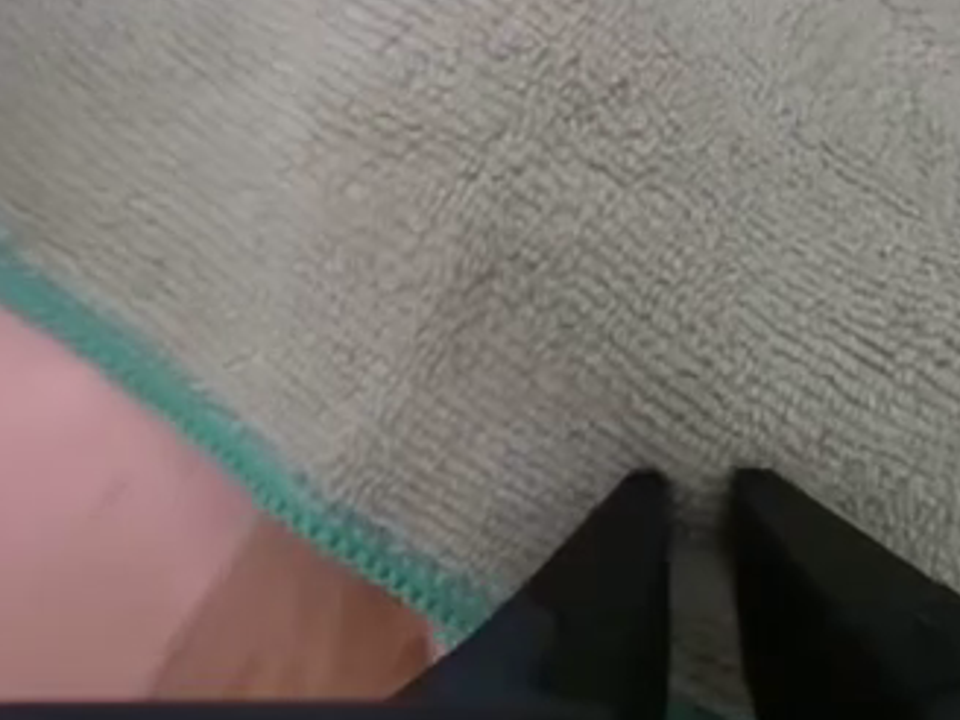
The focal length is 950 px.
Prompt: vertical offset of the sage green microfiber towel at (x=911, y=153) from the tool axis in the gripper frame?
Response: 38 mm up

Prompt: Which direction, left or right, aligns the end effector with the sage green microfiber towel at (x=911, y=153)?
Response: Right

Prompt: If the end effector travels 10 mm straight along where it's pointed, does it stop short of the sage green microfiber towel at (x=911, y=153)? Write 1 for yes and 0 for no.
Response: 1

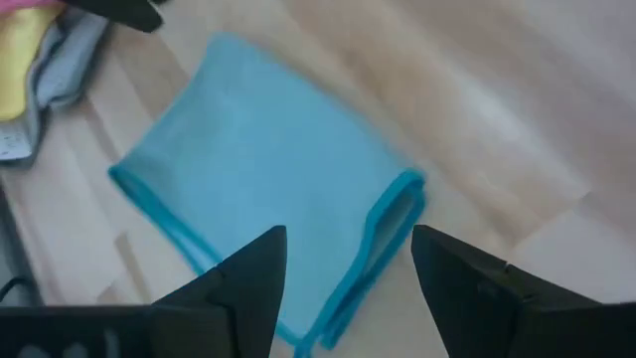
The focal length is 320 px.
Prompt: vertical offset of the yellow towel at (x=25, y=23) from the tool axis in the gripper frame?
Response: 86 mm up

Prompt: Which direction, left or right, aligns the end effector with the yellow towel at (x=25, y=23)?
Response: Left

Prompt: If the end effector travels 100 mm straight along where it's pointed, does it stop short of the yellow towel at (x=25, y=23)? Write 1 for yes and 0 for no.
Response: 1

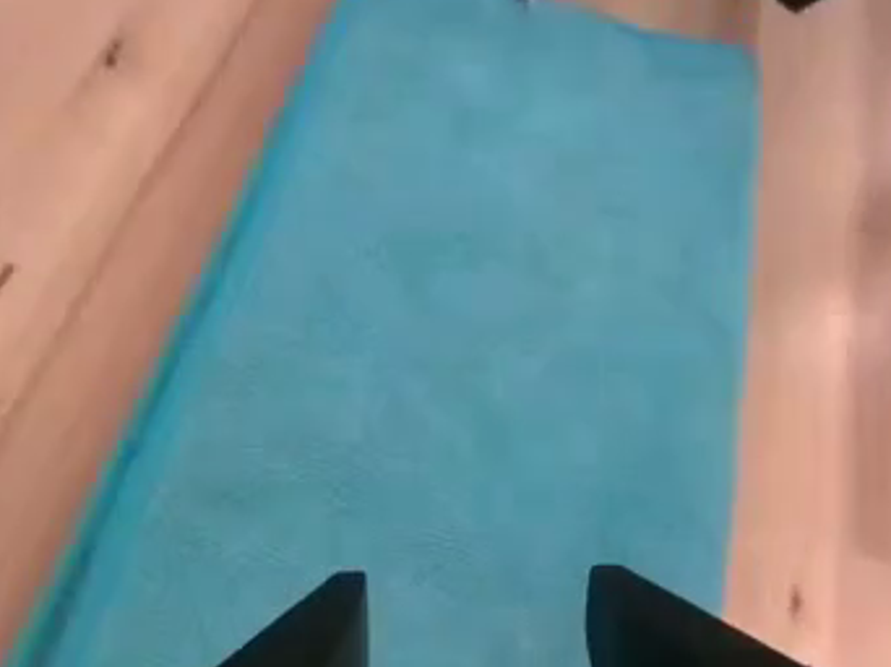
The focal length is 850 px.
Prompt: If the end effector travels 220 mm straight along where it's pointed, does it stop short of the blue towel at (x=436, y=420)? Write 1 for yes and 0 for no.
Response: 0

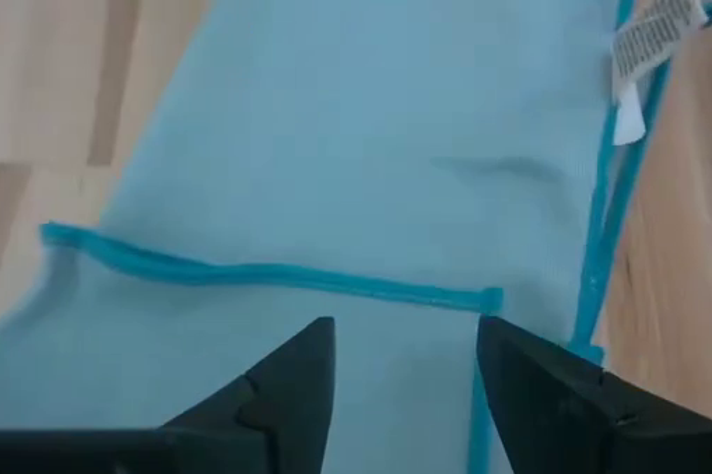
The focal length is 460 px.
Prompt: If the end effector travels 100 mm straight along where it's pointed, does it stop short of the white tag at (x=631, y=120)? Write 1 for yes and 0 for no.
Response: 0

